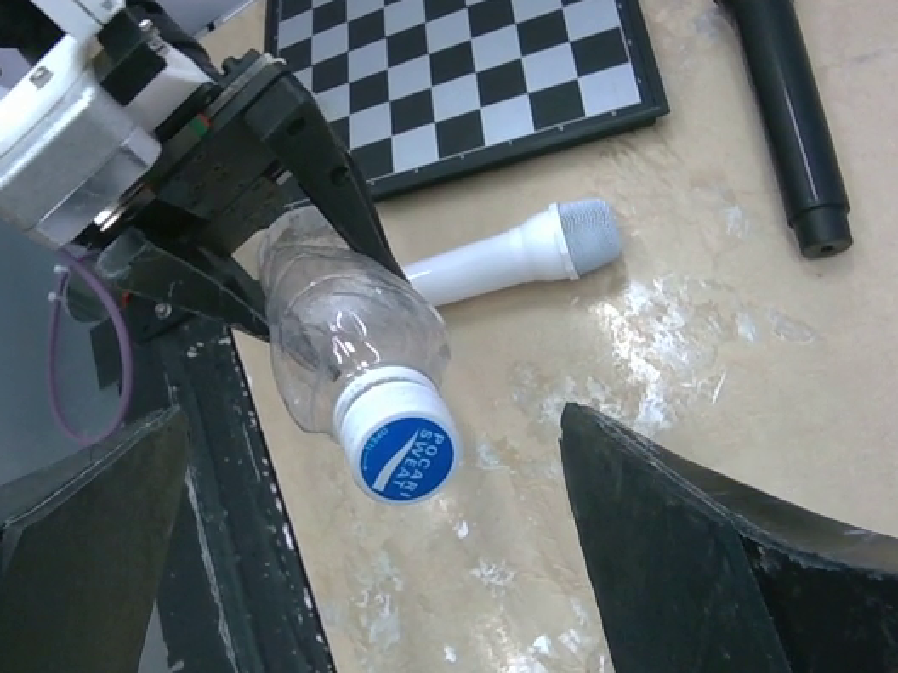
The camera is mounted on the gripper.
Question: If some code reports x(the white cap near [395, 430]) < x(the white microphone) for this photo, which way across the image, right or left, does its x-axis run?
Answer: right

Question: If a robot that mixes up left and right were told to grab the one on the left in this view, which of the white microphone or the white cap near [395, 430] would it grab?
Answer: the white microphone

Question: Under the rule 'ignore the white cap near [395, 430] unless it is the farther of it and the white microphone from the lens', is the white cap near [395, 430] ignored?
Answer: yes

